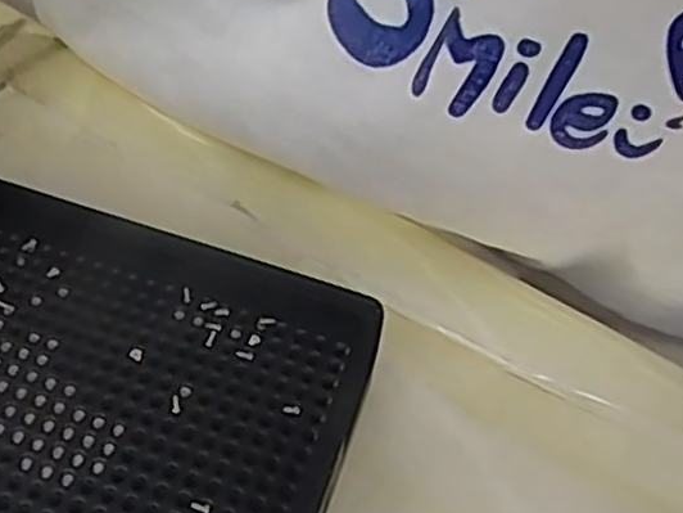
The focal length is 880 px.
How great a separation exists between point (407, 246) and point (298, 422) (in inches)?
2.89

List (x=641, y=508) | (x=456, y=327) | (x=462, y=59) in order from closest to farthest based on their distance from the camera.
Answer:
(x=462, y=59)
(x=641, y=508)
(x=456, y=327)

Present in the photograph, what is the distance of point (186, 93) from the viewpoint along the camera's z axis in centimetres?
24.0

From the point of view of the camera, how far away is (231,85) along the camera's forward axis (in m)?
0.23

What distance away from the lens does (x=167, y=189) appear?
0.25 meters

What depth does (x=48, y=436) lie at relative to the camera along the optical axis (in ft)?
0.58

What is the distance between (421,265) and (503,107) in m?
0.07

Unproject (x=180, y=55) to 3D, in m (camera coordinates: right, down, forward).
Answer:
(-0.044, -0.054, 0.235)

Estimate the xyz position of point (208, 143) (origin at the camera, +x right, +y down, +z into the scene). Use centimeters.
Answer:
(-4.0, -3.4, 26.3)

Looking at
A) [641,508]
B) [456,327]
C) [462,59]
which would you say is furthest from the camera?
[456,327]

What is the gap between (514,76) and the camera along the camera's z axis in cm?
17.7

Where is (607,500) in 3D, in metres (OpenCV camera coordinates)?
(0.058, 0.054, 0.203)

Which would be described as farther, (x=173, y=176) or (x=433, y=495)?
(x=173, y=176)

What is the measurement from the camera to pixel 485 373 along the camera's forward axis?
0.22 meters

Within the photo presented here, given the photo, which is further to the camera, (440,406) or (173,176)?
(173,176)

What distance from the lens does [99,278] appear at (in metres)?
0.20

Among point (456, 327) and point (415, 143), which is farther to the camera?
point (456, 327)

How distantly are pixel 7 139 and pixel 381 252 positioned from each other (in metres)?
0.12

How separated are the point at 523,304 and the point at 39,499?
0.440 ft

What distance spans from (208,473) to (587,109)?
10.3 cm

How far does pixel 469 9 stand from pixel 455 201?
50mm

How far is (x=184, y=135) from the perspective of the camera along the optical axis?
0.869 ft

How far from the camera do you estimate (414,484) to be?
19.9 centimetres
